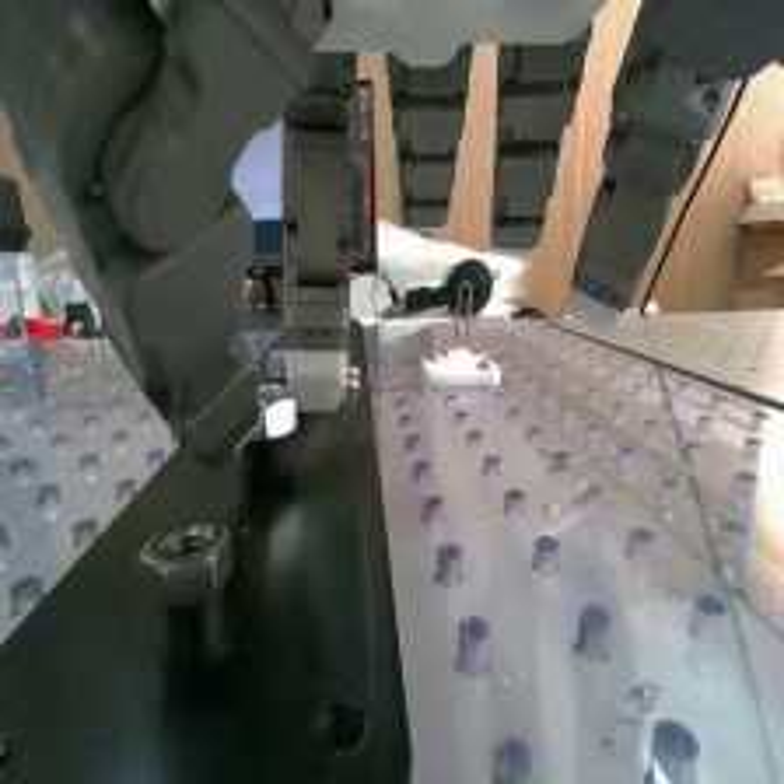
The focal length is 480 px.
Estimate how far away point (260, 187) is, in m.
1.084
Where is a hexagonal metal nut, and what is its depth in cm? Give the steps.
Location: (190, 565)
Opposite edges: (177, 528), (201, 601)
Apparent size = sqrt((201 - 177)^2 + (601 - 528)^2) = 77 px
Physical size ≈ 1.2 cm
Distance = focal length * physical size / apparent size = 480 * 1.2 / 77 = 7.5 cm
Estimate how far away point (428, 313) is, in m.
1.111
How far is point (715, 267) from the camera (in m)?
2.702
